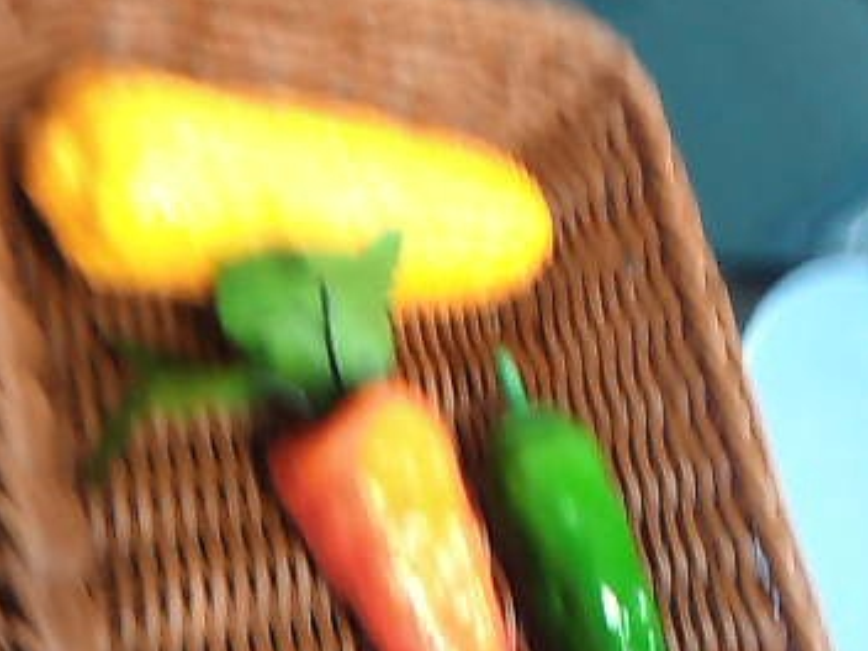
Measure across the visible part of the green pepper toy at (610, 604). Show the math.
Actual span ≈ 3.2 cm
Endpoints: (534, 628), (652, 591)
Apparent span = √((652 − 534)² + (628 − 591)²) = 124 px
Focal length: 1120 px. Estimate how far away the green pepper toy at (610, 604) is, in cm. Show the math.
Depth = focal length × actual span / apparent span = 1120 × 3.2 / 124 = 28.9 cm
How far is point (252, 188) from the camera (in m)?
0.232
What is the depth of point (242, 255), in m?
0.235
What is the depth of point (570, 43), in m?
0.299
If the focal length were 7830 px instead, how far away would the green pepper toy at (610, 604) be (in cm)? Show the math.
Depth = focal length × actual span / apparent span = 7830 × 3.2 / 124 = 202.1 cm
